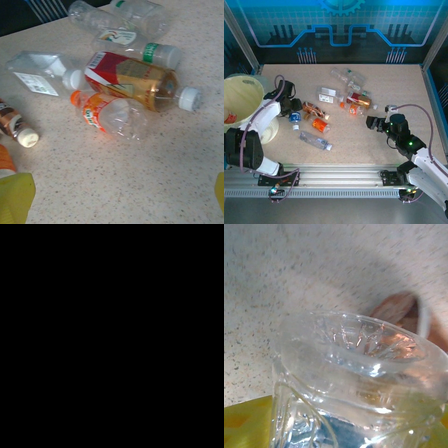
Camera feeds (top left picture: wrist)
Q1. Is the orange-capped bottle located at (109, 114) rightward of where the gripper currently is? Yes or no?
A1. No

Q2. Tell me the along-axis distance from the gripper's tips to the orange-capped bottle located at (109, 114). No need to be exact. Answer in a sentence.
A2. The gripper's remaining advance to be level with the orange-capped bottle located at (109, 114) is 14 centimeters.

